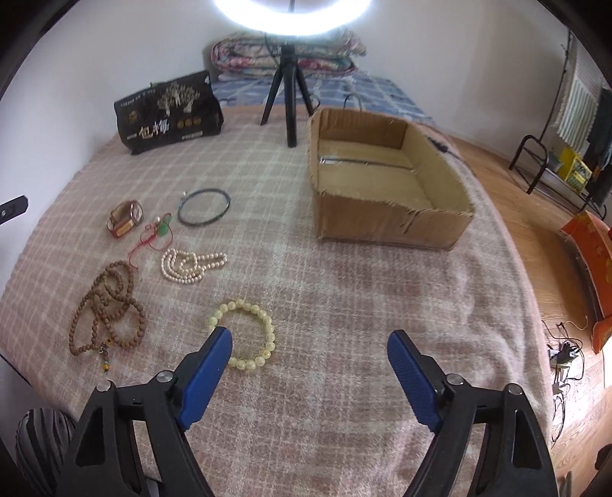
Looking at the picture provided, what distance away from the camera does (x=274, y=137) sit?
391mm

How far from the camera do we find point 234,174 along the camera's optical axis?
1.033 ft

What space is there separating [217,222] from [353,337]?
0.194 metres

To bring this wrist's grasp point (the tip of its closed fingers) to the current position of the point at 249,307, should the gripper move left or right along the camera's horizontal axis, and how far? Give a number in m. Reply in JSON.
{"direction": "left", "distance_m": 0.051}

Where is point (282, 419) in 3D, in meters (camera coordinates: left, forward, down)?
(0.019, 0.148, 0.115)

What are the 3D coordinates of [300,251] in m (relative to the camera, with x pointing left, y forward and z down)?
(0.007, 0.236, -0.014)

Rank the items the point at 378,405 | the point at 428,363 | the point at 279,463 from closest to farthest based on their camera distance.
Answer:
the point at 428,363 < the point at 279,463 < the point at 378,405

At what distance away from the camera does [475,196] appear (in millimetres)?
315

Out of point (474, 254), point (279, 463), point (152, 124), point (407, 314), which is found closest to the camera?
point (279, 463)

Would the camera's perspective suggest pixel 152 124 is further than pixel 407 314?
Yes

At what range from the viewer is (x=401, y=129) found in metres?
0.347

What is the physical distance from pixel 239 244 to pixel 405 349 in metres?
0.196

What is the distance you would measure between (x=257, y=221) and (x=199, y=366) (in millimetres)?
203

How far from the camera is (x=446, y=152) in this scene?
0.409 m

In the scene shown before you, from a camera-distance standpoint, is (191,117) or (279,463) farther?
(191,117)

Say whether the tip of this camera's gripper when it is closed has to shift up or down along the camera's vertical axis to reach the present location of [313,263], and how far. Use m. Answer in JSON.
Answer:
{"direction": "up", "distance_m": 0.039}

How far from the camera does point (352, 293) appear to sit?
0.691 feet

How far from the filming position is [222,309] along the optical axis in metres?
0.195

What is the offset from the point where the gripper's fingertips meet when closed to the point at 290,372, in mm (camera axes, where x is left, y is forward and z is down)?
(15, 40, 47)

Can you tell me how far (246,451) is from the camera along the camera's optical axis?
0.130 m

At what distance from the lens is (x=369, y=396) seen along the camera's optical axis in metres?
0.158

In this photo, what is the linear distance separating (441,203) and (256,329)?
0.858ft

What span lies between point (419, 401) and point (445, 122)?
1976 millimetres

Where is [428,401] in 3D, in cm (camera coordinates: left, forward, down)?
(-4.1, 6.2, 4.6)

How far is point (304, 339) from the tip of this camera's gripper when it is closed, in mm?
61

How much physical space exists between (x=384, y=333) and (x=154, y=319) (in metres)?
0.211
